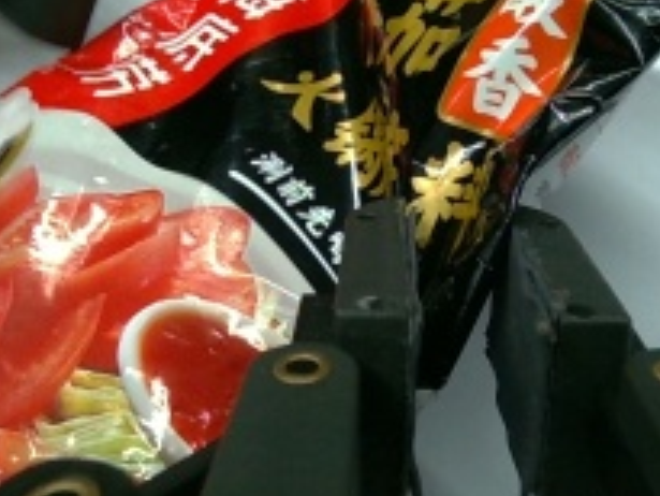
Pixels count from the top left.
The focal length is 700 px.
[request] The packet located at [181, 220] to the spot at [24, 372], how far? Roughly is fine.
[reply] The distance is about 3 cm.
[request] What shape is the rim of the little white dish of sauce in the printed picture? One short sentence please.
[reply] The rim is round.
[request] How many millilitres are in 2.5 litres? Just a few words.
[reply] 2500 millilitres
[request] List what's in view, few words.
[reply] Food packet, black gripper fingers, white surface
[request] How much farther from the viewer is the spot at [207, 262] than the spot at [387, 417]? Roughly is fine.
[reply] About 3 cm.
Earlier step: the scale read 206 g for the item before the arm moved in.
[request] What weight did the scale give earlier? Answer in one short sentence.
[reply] The scale read 206 g.
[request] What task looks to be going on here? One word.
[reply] Grasping
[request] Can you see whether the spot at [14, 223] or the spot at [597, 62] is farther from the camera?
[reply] It would be the spot at [14, 223].
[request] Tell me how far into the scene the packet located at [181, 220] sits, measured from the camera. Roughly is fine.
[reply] The camera is 11 cm from the packet located at [181, 220].
